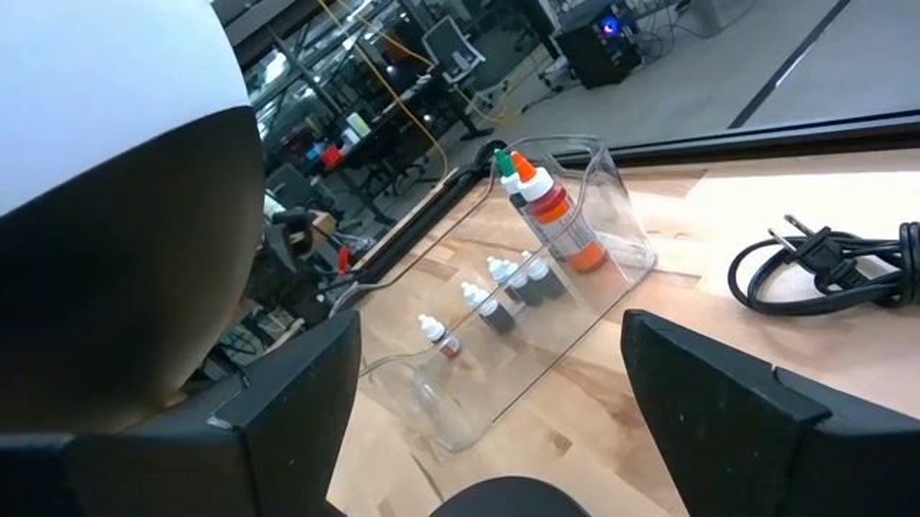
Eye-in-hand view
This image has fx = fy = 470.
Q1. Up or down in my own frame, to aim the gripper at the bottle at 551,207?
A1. down

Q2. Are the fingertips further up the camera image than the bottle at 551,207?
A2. no

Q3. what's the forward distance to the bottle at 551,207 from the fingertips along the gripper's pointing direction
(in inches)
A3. around 10.8 in

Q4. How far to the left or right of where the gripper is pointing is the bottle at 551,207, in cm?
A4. right by 6.4 cm

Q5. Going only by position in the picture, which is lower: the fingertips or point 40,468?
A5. point 40,468

